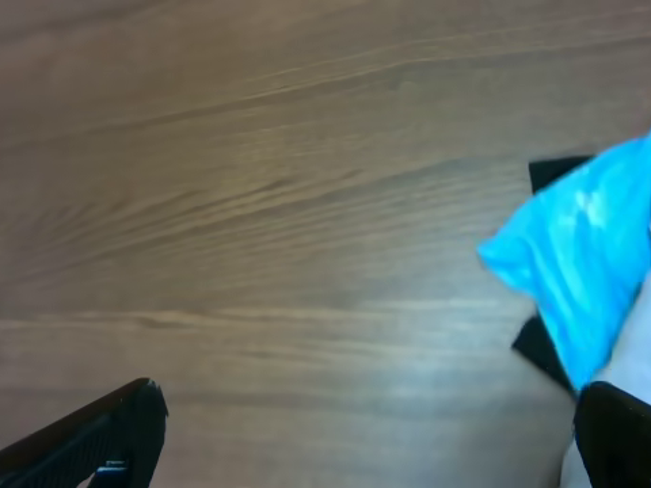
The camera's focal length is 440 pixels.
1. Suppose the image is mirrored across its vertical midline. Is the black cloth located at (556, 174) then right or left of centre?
left
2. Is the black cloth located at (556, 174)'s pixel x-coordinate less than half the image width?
no
